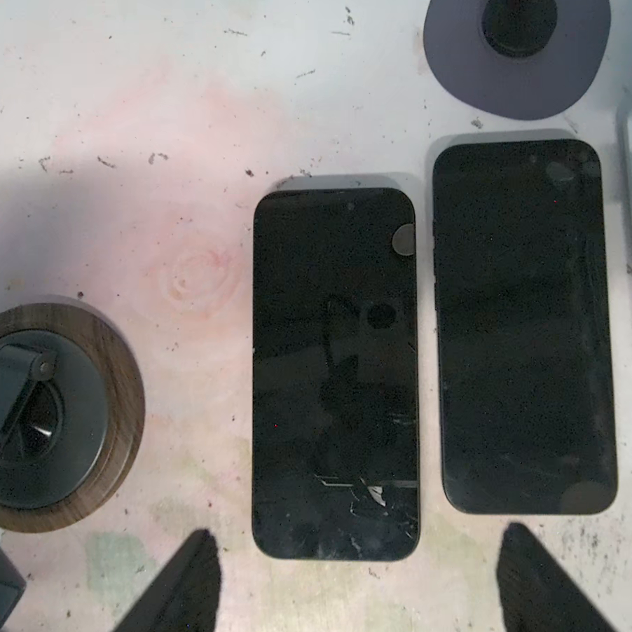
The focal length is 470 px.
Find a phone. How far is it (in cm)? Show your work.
Location: (333, 239)
Edges: (253, 374), (416, 374)
Size in the image = 416 - 253 = 163 px
Physical size ~ 7.2 cm
Distance = focal length * physical size / size in the image = 470 * 7.2 / 163 = 20.8 cm
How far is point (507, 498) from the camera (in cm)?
19.9
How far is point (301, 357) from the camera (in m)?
0.209
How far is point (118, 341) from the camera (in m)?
0.216
